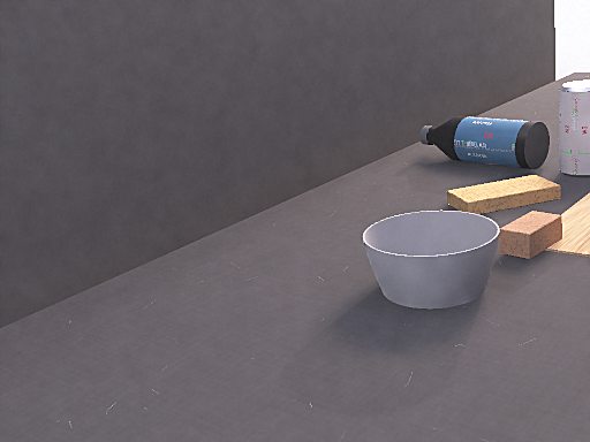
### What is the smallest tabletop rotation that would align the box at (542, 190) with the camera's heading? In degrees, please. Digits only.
78

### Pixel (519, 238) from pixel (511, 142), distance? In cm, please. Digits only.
33.4

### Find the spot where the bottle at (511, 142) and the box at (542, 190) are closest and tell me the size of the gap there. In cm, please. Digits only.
6.6

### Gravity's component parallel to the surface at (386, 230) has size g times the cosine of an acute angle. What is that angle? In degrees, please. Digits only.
10

